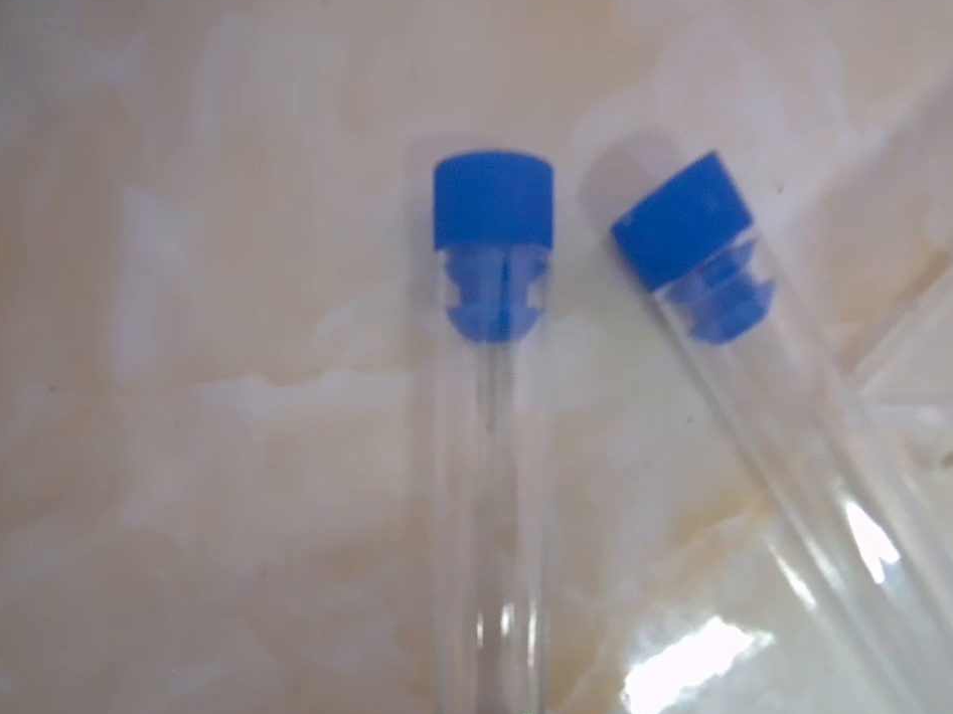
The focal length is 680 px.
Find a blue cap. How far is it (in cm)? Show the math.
Pixel: (493, 187)
Edges: (434, 201), (552, 201)
Span in the image = 552 - 434 = 118 px
Real span ~ 1.5 cm
Distance = focal length * real span / span in the image = 680 * 1.5 / 118 = 8.6 cm
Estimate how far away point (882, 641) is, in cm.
9.8
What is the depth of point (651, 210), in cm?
8.5
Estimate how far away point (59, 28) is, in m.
0.09
